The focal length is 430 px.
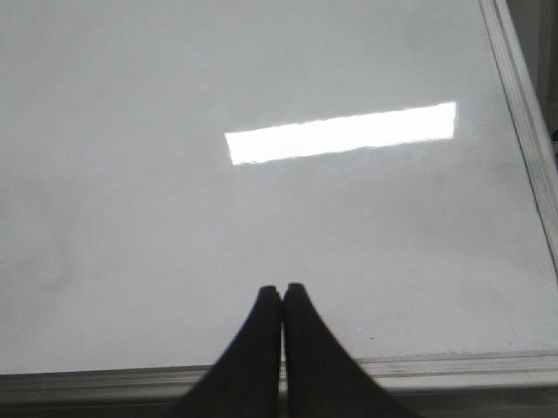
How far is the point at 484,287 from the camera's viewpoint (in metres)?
0.263

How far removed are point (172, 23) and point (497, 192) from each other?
29.0 centimetres

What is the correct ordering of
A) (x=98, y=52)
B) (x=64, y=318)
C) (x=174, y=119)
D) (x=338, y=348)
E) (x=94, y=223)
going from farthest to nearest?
(x=98, y=52) → (x=174, y=119) → (x=94, y=223) → (x=64, y=318) → (x=338, y=348)

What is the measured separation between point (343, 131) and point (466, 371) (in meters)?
0.174

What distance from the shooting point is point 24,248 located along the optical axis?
31.3 cm

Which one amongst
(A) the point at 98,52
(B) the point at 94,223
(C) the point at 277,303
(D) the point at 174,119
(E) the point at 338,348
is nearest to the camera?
(E) the point at 338,348

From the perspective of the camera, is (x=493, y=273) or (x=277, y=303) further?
(x=493, y=273)

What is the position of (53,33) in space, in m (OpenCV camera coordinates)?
(-0.202, -0.147, 0.381)

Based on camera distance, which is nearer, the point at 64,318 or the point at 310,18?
the point at 64,318

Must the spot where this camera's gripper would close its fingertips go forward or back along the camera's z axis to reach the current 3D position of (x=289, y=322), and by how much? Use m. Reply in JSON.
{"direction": "back", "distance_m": 0.024}

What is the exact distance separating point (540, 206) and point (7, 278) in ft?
1.199

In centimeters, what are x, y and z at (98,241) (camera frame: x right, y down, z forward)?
(-13.1, 3.0, 30.7)

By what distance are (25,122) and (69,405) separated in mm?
222

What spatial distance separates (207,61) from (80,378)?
24.9 centimetres

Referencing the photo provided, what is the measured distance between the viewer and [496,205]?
28.0cm

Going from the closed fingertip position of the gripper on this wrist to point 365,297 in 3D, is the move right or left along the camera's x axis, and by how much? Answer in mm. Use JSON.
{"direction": "right", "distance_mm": 52}

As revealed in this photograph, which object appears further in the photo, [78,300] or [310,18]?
[310,18]

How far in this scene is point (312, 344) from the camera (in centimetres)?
8.4

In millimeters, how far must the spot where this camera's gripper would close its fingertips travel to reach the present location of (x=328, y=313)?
161

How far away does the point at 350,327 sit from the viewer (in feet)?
0.873

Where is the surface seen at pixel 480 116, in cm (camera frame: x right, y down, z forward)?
(14.0, -5.9, 30.3)

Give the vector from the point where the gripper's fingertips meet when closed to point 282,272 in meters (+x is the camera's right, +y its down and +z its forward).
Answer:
(0.000, 0.016, 0.167)

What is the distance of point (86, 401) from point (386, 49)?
32.1 centimetres

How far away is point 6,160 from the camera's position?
1.115 feet

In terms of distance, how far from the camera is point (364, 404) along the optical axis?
0.211ft

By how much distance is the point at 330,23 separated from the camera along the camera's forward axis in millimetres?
347

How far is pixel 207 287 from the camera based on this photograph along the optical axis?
0.286m
